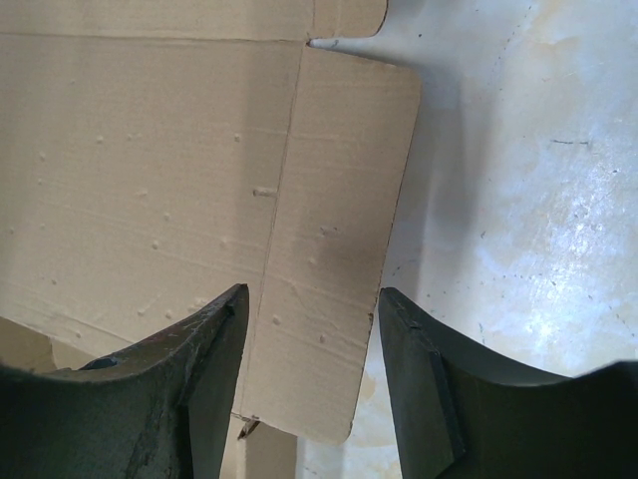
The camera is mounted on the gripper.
Between pixel column 161, row 24 and pixel column 613, row 218, the greater distance from the camera belongs to pixel column 161, row 24.
The depth of pixel column 255, row 373 is 19.3 centimeters.
From the viewpoint, pixel column 111, row 304 is farther than pixel column 428, row 55 by approximately 6.5 centimeters.
The straight-line distance between pixel column 255, row 373 and pixel column 613, row 218 is 17.0 centimeters.
The vector from pixel column 161, row 24 to pixel column 128, row 313 has a length of 15.4 centimeters.
